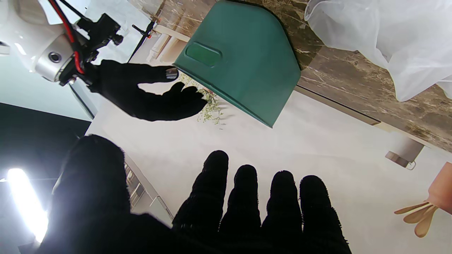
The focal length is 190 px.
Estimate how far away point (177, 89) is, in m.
0.324
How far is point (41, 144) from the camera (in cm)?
249.0
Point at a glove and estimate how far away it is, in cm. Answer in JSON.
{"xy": [173, 106], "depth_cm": 31.0}
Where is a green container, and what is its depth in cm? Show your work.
Position in the image: (236, 57)
Opposite edges: (221, 97), (274, 16)
Apparent size = √((274 − 221)² + (97 − 16)²) = 97 px
Physical size ≈ 14.8 cm
Depth = focal length × physical size ÷ apparent size = 190 × 14.8 ÷ 97 = 29.0 cm
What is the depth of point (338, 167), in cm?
52.7
